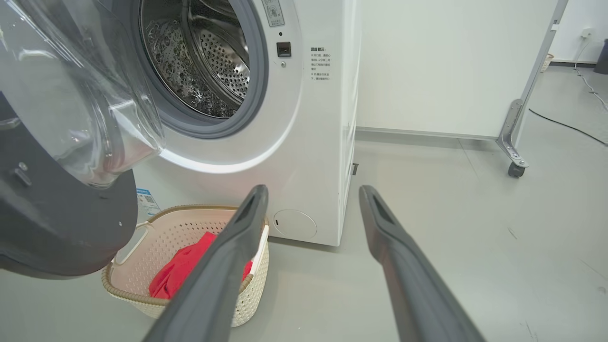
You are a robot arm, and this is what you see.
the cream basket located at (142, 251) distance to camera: 46 centimeters
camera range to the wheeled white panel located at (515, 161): 77 centimeters
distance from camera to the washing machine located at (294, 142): 41 centimeters
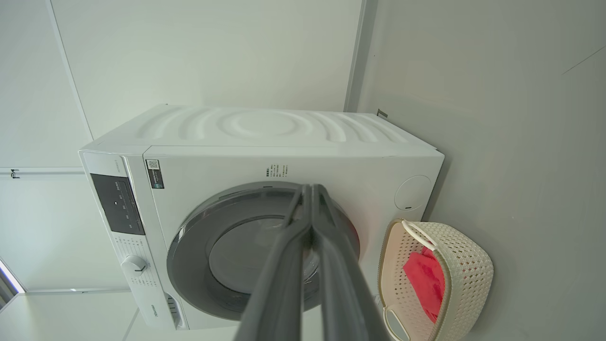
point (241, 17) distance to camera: 72 centimeters
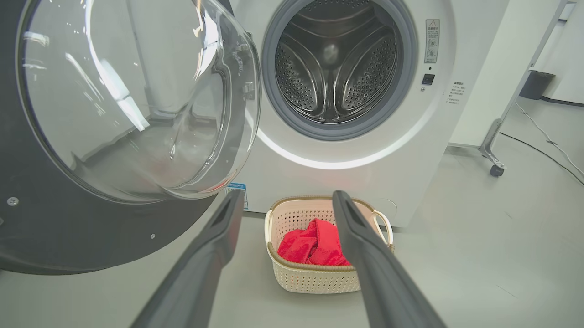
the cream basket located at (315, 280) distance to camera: 42 centimeters
